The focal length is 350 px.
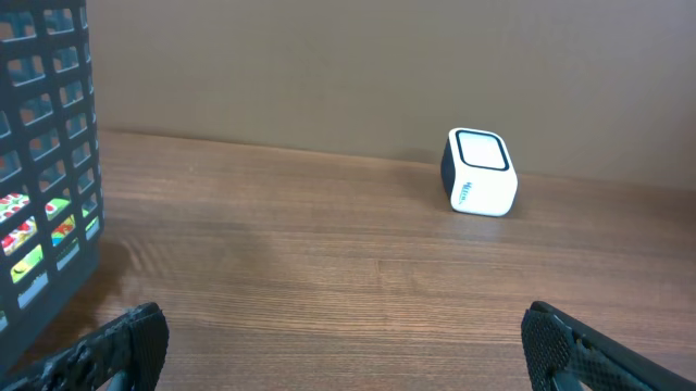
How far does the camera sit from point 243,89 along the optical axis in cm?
56.9

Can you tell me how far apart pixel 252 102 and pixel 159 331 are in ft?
1.754

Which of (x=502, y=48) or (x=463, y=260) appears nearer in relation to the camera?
(x=463, y=260)

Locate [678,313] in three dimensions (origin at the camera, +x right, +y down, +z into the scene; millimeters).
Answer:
(354, 126, 376)

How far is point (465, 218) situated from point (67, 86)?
44.8cm

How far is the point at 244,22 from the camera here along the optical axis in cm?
51.6

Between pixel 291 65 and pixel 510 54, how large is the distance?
345mm

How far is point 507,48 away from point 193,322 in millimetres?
566

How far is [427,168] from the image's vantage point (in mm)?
621

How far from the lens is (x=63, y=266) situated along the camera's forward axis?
0.861 feet

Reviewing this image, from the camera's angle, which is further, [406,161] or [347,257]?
[406,161]

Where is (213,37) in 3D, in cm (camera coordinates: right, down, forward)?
(-20.3, -23.8, 52.6)

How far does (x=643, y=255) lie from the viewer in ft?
1.539

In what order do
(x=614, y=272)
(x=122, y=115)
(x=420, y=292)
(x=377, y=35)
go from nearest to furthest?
(x=420, y=292)
(x=614, y=272)
(x=377, y=35)
(x=122, y=115)

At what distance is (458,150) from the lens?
51.4cm

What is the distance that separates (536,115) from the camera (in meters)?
0.608

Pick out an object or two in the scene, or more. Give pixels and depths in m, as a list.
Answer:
- plain brown wall (325, 65): 0.554 m

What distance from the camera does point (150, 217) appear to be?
40.2 centimetres
